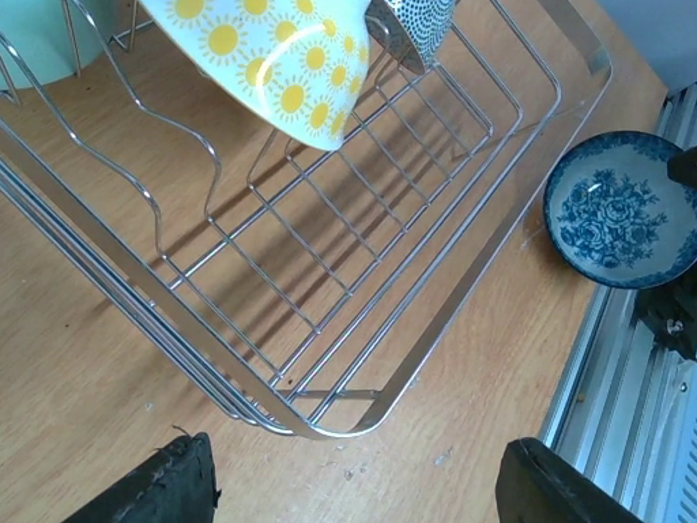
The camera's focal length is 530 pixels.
Which way the blue floral bowl at <624, 224> moves to reach the yellow sunburst bowl at <270, 26>, left or right in the image: left.
versus the blue floral bowl at <624, 224>, the yellow sunburst bowl at <270, 26> in camera depth: closer
Looking at the image, the yellow sunburst bowl at <270, 26> is positioned relative to the blue floral bowl at <624, 224> in this vertical direction: up.
